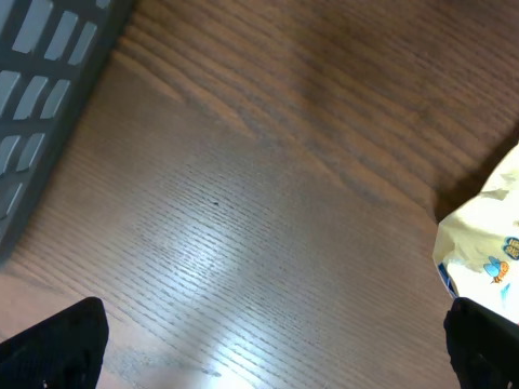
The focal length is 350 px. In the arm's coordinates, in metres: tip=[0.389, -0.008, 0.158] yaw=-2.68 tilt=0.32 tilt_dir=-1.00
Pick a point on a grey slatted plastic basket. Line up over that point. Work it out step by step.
Grey slatted plastic basket: pixel (16, 52)
Going straight down, the gripper lands at: (279, 210)
Gap right in the image ≈ -0.116 m
Gap up in the image ≈ 0.087 m
Image right, in the arm's axes = (cos(yaw), sin(yaw)) = (cos(-2.68), sin(-2.68)) = (-0.895, -0.445)
Image up, in the arm's axes = (-sin(yaw), cos(yaw)) = (0.445, -0.895)
Move = gap right · image right + gap up · image up = -0.116 · (-0.895, -0.445) + 0.087 · (0.445, -0.895) = (0.143, -0.026) m
New position = tip + move = (0.389, -0.008) + (0.143, -0.026) = (0.532, -0.034) m
Distance to move = √(0.143² + (-0.026)²) = 0.145 m
Lined up before the move (within 0.02 m)? 0.145 ≥ 0.02, so no
